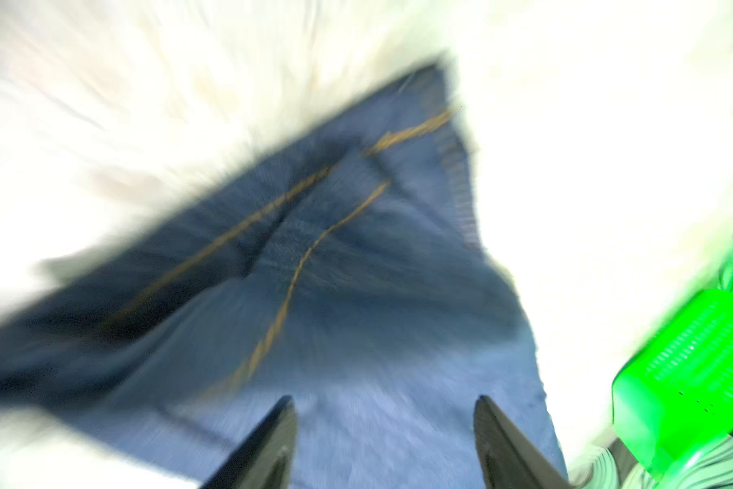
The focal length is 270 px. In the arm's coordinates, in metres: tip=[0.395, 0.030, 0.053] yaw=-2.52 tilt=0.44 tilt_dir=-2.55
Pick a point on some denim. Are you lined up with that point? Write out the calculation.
Denim: pixel (319, 287)
Spot straight below the gripper: (344, 330)
Error right in the image ~ -0.009 m
Error up in the image ~ 0.025 m
Image right, in the arm's axes = (cos(yaw), sin(yaw)) = (cos(-2.52), sin(-2.52)) = (-0.813, -0.582)
Image up, in the arm's axes = (-sin(yaw), cos(yaw)) = (0.582, -0.813)
Move = error right * image right + error up * image up = -0.009 * (-0.813, -0.582) + 0.025 * (0.582, -0.813) = (0.022, -0.015) m
Goal = tip + move = (0.395, 0.030) + (0.022, -0.015) = (0.417, 0.015) m
Length of the move = sqrt(0.022**2 + (-0.015)**2) = 0.027 m
Lined up (within 0.02 m)? 0.027 >= 0.02, so no
